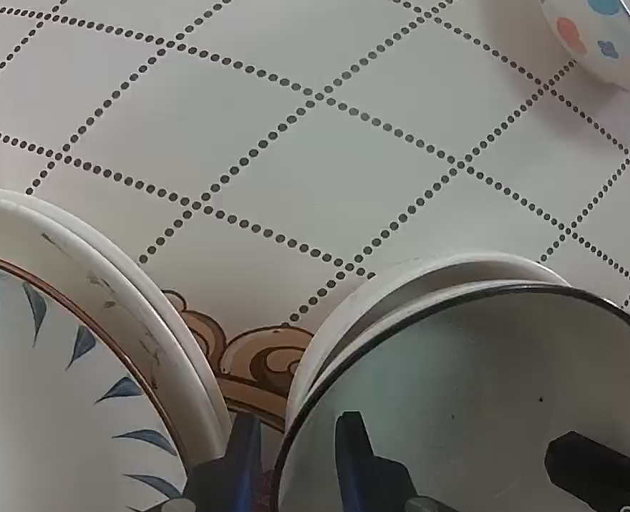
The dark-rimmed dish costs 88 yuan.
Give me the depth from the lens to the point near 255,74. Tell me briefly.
Approximately 6.2 in.

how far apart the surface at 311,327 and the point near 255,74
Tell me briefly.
That's roughly 3.9 in.

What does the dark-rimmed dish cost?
88 yuan

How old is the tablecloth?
Can't tell from the photo.

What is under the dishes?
A white tablecloth with dotted lines is under the dishes.

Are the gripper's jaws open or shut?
The gripper's jaws are open.

